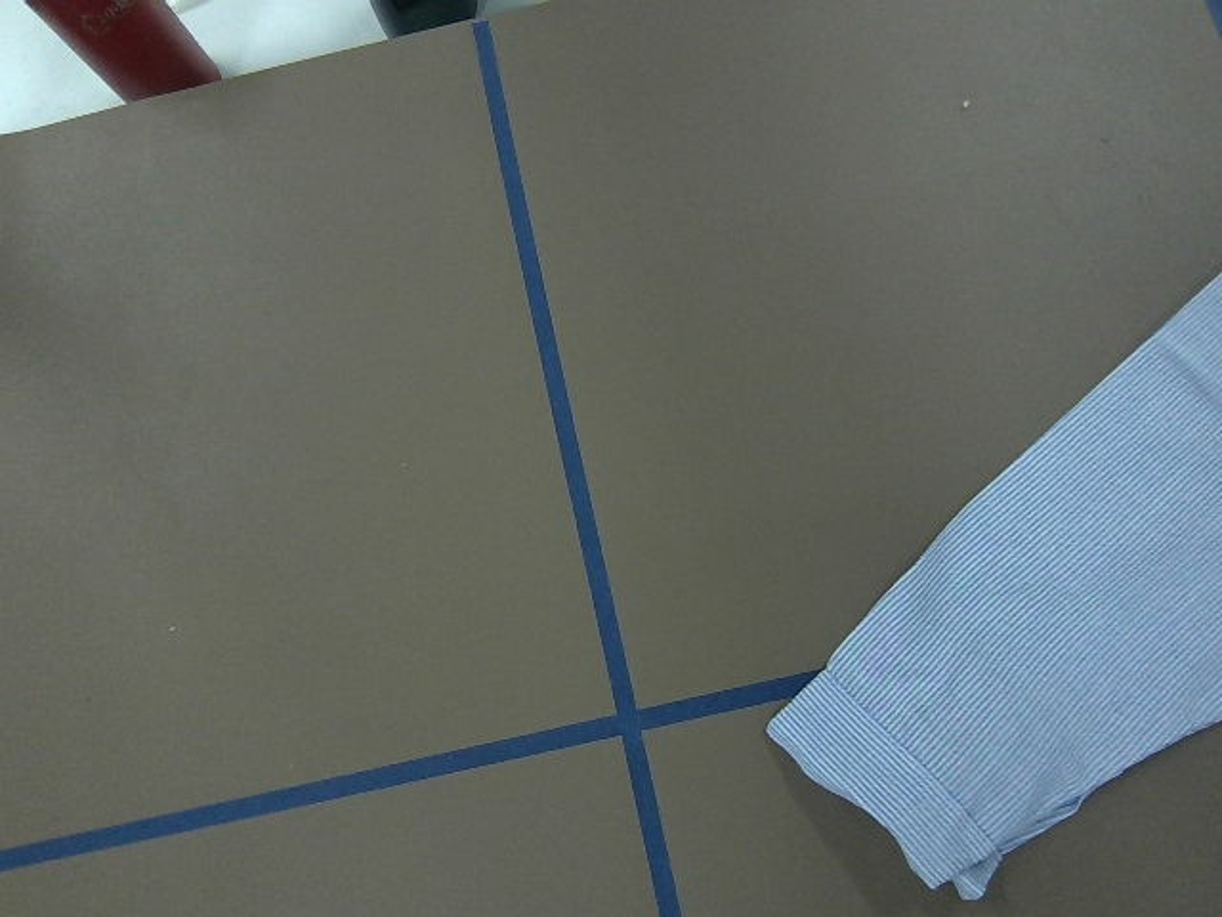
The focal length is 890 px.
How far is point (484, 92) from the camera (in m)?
0.505
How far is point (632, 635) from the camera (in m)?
0.440
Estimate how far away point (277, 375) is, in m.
0.480
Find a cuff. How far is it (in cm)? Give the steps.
Location: (846, 753)
Opposite edges: (870, 813), (919, 764)
Size in pixels = √((919 - 870)² + (813 - 764)²) = 69 px
Actual size ≈ 3.2 cm
Distance = focal length · actual size / size in pixels = 890 · 3.2 / 69 = 41.3 cm
